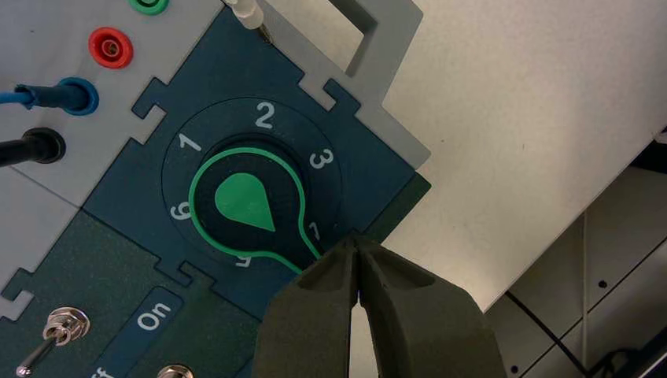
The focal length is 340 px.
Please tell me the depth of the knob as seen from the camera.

12 cm

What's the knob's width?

4 cm

